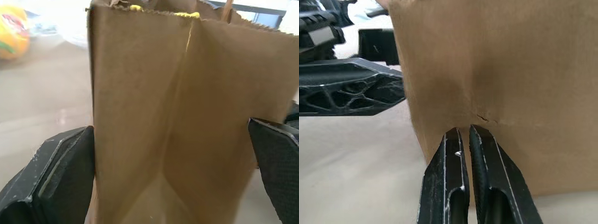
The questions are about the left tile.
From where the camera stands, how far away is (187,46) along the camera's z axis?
0.379 feet

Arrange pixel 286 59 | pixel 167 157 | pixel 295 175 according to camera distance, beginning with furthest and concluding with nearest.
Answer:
pixel 167 157 → pixel 286 59 → pixel 295 175

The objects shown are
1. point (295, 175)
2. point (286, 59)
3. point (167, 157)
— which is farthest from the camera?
point (167, 157)

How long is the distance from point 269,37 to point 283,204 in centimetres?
6.4

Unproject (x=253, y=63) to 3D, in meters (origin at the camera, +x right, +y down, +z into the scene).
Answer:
(0.045, -0.021, 0.097)

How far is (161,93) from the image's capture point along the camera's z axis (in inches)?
4.45

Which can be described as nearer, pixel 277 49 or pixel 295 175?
pixel 295 175

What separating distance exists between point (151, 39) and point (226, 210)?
0.098 m

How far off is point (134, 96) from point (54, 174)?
42mm

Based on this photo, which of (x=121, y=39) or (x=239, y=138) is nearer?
(x=121, y=39)

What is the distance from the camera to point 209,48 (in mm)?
109

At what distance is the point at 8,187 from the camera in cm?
5.8

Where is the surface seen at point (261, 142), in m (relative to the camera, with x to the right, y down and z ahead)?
(0.045, 0.012, 0.089)

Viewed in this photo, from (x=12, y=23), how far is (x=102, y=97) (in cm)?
40.6

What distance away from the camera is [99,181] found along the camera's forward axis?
9.2cm

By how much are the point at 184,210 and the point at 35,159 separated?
0.111m

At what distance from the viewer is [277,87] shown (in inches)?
3.73

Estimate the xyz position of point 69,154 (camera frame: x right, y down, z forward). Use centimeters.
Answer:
(-2.5, 1.3, 6.9)

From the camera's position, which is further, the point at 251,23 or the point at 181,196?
the point at 181,196

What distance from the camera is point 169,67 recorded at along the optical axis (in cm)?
11.0

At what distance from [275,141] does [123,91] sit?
0.057m

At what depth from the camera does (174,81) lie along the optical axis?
0.395ft

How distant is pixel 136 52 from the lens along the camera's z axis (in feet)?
0.263
